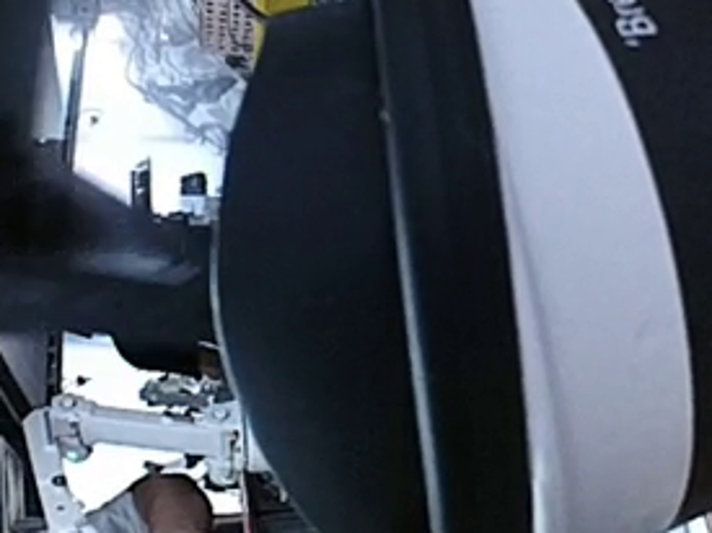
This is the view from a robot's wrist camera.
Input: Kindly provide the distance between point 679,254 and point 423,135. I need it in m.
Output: It comes to 0.026 m.
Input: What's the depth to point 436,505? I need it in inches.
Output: About 3.2 in from the camera.
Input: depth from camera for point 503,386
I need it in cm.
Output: 7.5 cm or so.
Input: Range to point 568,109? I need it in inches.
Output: Looks like 3.0 in.
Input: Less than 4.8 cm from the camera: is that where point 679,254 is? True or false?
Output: false
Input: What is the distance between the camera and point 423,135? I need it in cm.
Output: 7.6 cm from the camera.
